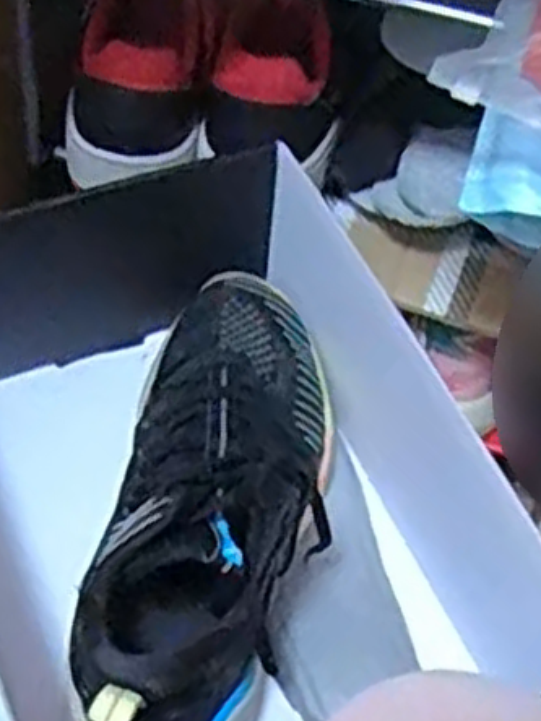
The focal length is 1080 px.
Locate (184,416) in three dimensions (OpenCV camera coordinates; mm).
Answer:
(-44, 29, 547)

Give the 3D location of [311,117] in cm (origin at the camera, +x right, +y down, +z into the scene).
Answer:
(2.6, -15.6, 69.7)

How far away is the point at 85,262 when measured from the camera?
62.7 centimetres

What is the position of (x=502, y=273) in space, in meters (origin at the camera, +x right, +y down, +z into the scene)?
(0.149, -0.056, 0.694)

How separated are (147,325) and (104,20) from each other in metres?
0.193

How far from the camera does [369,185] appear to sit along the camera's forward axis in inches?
27.89

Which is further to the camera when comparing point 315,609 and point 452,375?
point 452,375

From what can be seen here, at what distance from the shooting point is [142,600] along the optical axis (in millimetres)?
466

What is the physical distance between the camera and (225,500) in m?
0.483

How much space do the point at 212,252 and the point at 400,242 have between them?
126mm

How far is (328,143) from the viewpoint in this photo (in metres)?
0.696

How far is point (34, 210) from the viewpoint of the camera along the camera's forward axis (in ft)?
1.926

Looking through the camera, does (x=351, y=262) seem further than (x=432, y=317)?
No

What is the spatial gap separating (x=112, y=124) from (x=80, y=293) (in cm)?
10.4

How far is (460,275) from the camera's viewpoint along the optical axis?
2.272ft

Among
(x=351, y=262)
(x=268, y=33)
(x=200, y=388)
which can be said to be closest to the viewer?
(x=200, y=388)

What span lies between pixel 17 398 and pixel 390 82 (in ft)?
1.028

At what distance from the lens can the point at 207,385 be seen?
553 millimetres

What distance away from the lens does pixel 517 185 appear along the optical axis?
1.750ft

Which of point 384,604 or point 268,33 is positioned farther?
point 268,33

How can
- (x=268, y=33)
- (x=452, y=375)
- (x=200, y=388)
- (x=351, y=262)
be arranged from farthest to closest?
1. (x=452, y=375)
2. (x=268, y=33)
3. (x=351, y=262)
4. (x=200, y=388)

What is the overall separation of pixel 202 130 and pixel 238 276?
115 millimetres
